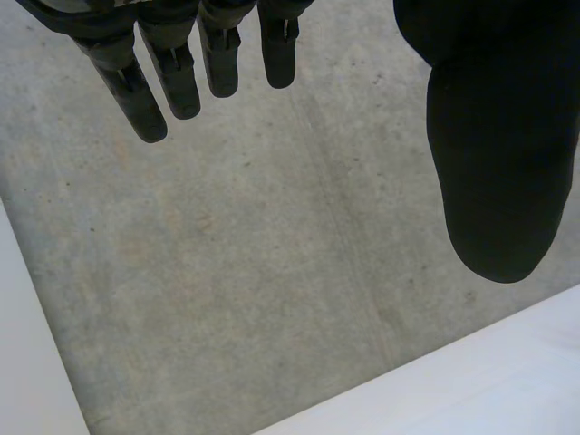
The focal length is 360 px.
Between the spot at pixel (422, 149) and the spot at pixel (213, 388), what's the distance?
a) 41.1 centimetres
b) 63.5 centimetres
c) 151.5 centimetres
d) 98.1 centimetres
b) 63.5 centimetres

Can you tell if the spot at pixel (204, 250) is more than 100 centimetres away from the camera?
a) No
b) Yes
a) No

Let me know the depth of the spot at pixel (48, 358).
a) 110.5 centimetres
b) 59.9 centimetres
b) 59.9 centimetres

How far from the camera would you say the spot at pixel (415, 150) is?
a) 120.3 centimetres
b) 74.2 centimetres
b) 74.2 centimetres

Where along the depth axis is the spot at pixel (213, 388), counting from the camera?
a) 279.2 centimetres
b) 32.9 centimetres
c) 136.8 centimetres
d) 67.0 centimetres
d) 67.0 centimetres

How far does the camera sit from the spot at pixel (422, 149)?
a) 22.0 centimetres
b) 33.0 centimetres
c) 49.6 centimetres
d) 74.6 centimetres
d) 74.6 centimetres

